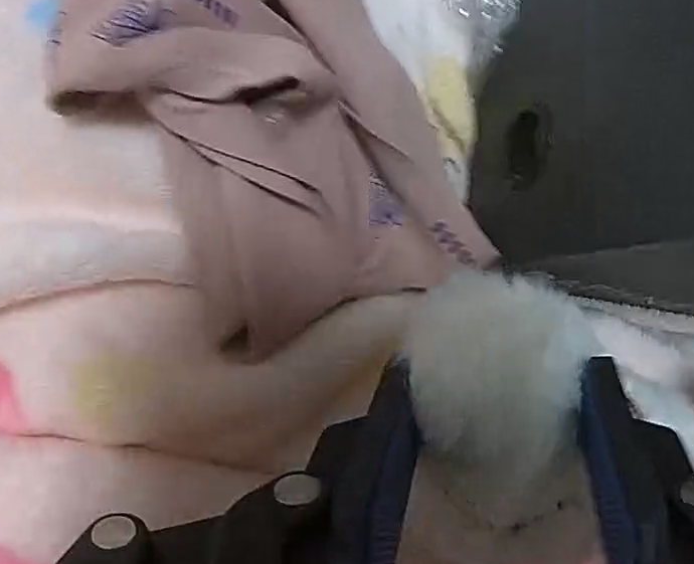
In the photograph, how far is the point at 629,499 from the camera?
73 mm

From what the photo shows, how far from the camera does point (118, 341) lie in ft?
0.467

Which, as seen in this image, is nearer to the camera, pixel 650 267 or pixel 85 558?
pixel 85 558

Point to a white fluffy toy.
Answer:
(500, 357)

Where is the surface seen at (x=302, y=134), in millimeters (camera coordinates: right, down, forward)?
(-12, -38, 159)

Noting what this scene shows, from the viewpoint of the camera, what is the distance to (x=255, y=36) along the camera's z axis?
0.154 meters

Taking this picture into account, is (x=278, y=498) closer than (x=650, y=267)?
Yes

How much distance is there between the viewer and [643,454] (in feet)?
0.267

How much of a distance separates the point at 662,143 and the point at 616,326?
7.3cm

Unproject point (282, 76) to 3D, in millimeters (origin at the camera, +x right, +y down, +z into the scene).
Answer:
(-18, -52, 154)

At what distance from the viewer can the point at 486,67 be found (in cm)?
19.3

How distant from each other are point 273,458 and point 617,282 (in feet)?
0.343

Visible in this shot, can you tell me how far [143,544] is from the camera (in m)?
0.074

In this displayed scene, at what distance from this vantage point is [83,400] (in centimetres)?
13.8

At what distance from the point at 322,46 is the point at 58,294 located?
95mm

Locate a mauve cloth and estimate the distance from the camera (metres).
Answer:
[218, 45], 0.149 metres

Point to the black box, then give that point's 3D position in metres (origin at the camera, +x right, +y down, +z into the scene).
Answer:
(621, 126), at (0.065, -0.037, 0.135)

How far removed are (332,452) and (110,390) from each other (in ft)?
0.238

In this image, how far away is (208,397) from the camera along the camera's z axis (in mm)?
146

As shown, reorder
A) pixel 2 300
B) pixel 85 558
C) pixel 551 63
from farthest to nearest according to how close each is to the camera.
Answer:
pixel 551 63
pixel 2 300
pixel 85 558
